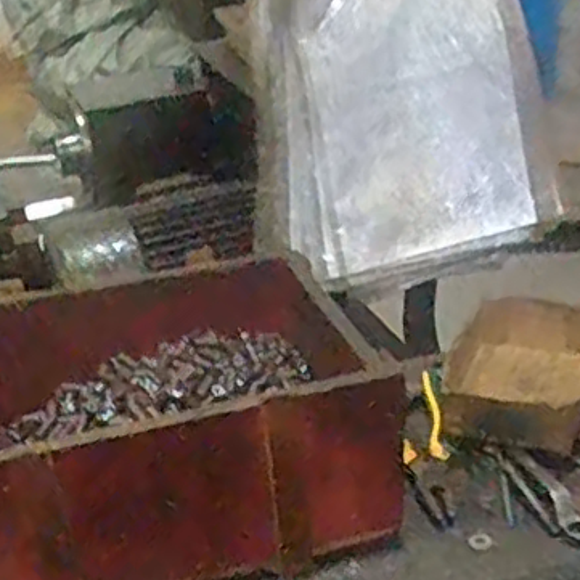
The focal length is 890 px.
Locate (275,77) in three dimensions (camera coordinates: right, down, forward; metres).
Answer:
(-0.014, -0.197, 0.845)

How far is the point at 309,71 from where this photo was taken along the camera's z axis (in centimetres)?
85.0

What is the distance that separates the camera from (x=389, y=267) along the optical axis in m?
0.927

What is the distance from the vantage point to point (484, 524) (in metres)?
0.725

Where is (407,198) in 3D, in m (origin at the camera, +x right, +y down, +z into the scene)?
(0.119, -0.093, 0.919)

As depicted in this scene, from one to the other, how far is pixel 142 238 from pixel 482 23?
41.1 centimetres

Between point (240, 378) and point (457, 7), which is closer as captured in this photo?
point (240, 378)

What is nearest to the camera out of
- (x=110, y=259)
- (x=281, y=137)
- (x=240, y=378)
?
(x=240, y=378)

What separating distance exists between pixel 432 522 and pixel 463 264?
324 mm

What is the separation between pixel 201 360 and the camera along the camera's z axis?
0.801 meters

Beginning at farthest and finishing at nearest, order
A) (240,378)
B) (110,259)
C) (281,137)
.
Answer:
1. (110,259)
2. (281,137)
3. (240,378)

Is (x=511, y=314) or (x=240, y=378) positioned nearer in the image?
(x=240, y=378)

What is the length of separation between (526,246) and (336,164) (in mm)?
236

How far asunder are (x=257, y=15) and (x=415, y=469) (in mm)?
434

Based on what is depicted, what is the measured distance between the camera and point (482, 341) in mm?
937

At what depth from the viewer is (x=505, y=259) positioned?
0.971 m

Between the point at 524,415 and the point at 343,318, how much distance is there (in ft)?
0.652

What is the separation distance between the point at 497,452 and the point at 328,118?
0.352 metres

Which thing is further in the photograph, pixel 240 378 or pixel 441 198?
pixel 441 198

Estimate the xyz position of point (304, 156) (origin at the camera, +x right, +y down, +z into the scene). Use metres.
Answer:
(0.014, -0.129, 0.872)

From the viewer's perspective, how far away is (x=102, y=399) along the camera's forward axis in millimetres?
785

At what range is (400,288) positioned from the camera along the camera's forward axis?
37.00 inches

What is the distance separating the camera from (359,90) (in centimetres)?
87.4
